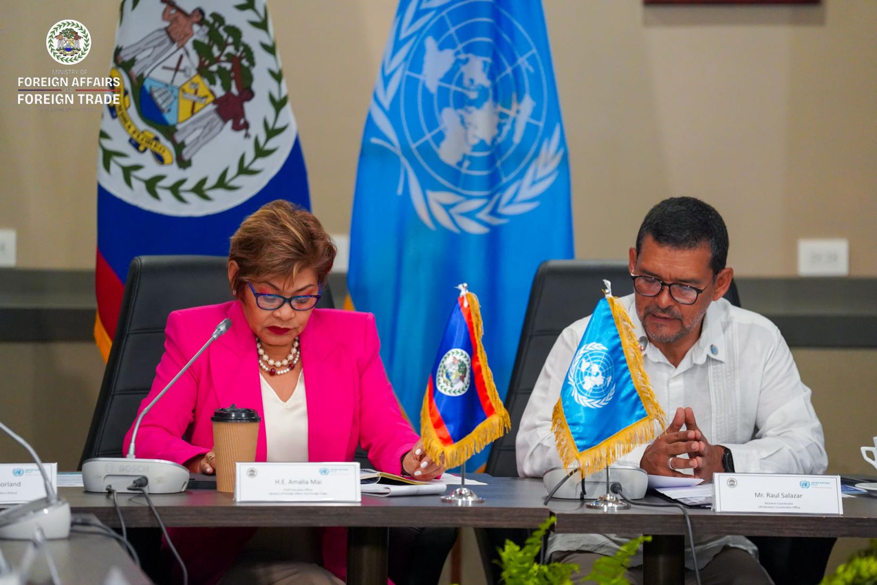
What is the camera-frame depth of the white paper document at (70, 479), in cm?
493.9
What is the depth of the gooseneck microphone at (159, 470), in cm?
468.9
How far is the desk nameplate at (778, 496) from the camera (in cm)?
462.6
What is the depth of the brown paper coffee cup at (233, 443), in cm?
470.8
